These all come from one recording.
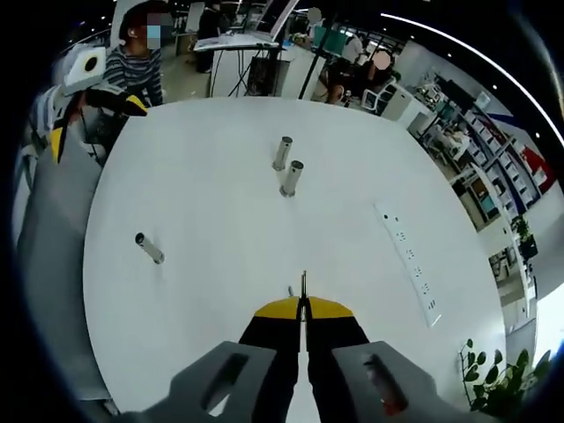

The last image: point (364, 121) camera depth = 0.6 metres
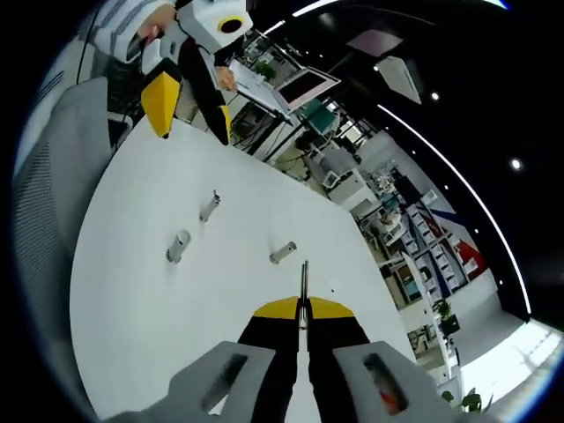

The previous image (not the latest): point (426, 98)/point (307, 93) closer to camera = Point (307, 93)
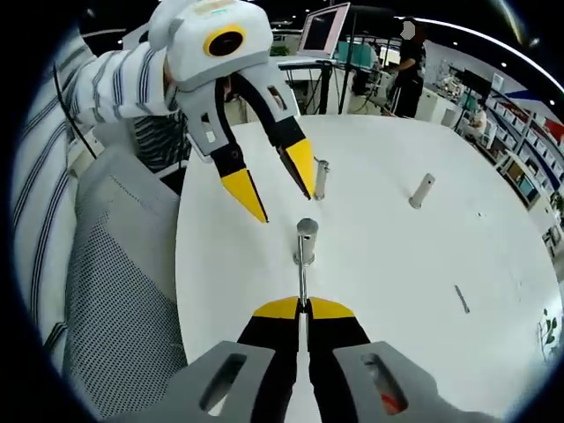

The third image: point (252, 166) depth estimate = 0.3 metres
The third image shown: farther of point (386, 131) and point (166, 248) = Point (386, 131)
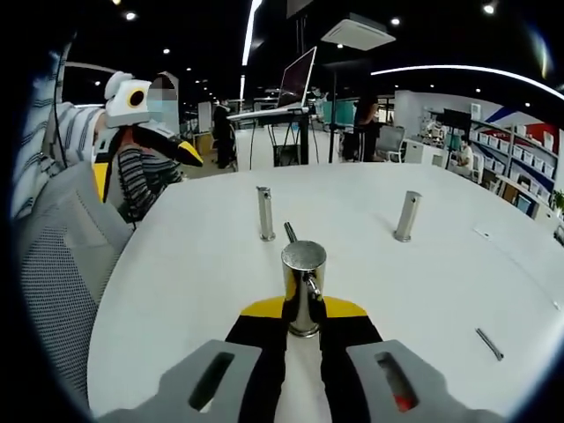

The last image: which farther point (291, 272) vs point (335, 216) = Point (335, 216)
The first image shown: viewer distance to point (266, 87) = 2.0 metres
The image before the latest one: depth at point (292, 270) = 0.2 metres
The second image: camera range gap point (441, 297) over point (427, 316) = 1.4 metres
